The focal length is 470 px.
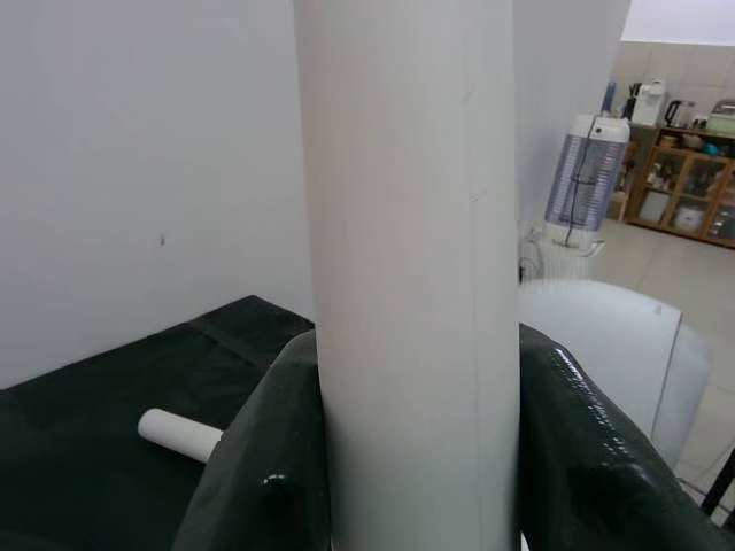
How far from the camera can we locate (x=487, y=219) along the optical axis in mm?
63

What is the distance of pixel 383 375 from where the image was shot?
6.4cm

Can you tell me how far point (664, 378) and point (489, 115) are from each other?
1.209 meters

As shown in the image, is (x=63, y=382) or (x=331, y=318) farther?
(x=63, y=382)

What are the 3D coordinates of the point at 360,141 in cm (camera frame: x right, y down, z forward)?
(-0.1, -1.7, 6.1)

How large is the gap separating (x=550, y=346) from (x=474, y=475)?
24 millimetres

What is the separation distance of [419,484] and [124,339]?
1.756 feet

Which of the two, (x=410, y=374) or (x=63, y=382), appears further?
(x=63, y=382)

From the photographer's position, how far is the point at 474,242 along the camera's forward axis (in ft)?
0.204

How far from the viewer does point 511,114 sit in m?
0.064

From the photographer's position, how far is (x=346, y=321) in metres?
0.065

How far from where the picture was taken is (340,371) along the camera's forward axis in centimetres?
6.7

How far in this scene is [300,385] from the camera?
0.230 feet

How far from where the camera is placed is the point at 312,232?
0.225 feet

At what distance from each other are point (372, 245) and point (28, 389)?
0.512 metres

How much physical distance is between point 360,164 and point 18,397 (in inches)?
20.02

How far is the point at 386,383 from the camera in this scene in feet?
0.208

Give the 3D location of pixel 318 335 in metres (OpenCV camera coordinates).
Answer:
(-0.008, 0.009, 0.071)

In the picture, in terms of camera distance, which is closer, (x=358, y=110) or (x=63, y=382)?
(x=358, y=110)

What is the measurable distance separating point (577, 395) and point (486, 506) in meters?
0.020

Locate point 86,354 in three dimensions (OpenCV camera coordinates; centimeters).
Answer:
(-29.7, 8.3, 48.7)
